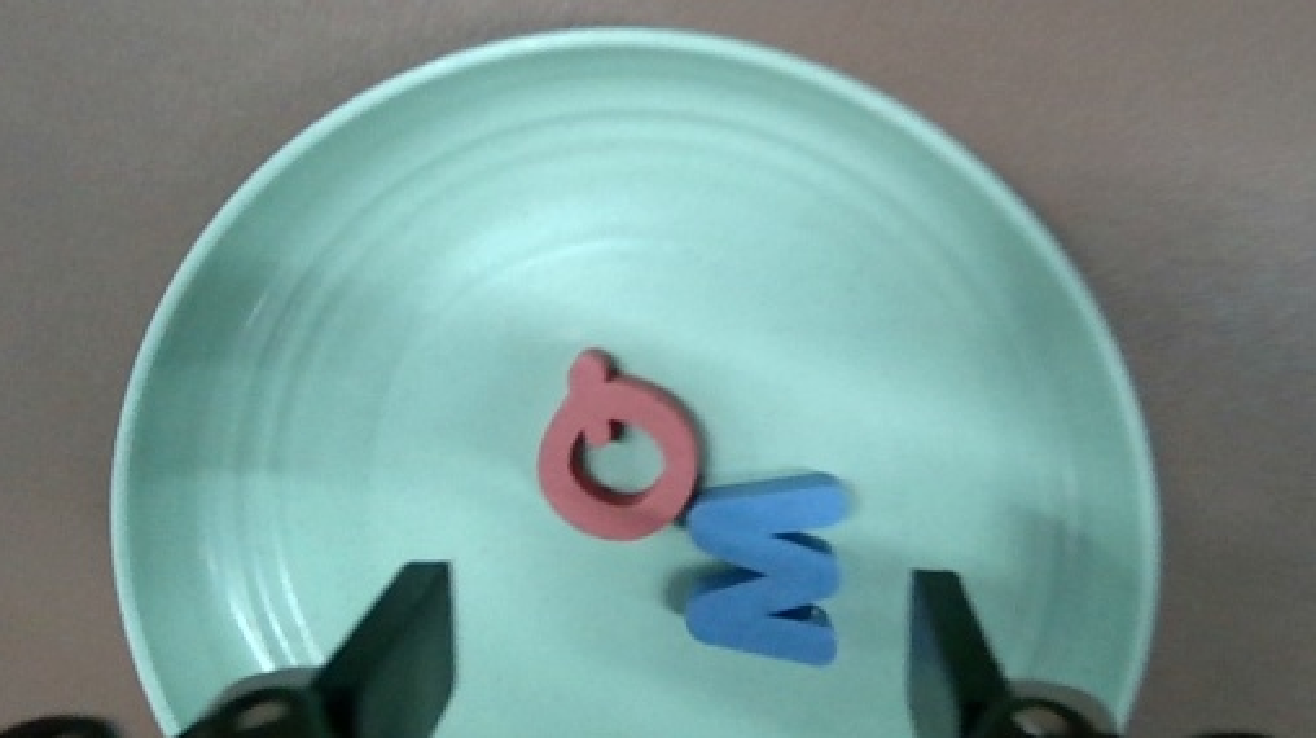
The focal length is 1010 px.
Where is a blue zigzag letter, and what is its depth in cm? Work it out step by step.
Pixel: (755, 607)
Edge pixels: (756, 655), (769, 482)
Apparent span = √((769 - 756)² + (655 - 482)²) = 173 px
Actual span ≈ 3.7 cm
Depth = focal length · actual span / apparent span = 1010 · 3.7 / 173 = 21.6 cm
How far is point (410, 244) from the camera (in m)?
0.201
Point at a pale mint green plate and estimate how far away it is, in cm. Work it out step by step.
Pixel: (721, 213)
Edge pixels: (117, 447), (1146, 447)
Apparent span = 1146 - 117 = 1029 px
Actual span ≈ 19.3 cm
Depth = focal length · actual span / apparent span = 1010 · 19.3 / 1029 = 18.9 cm
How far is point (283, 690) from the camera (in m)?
0.120
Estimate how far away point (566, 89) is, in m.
0.189
